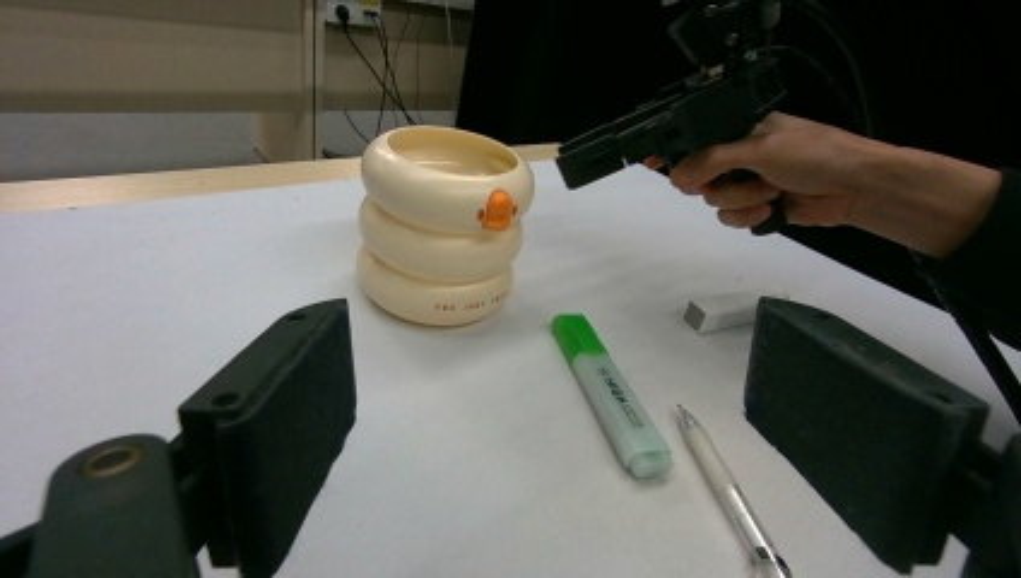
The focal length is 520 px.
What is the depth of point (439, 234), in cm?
28.9
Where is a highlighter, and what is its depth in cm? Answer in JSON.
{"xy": [639, 444], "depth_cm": 25.9}
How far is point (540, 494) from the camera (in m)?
0.24
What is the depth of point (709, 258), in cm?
49.8
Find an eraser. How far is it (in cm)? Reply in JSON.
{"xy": [718, 311], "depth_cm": 37.6}
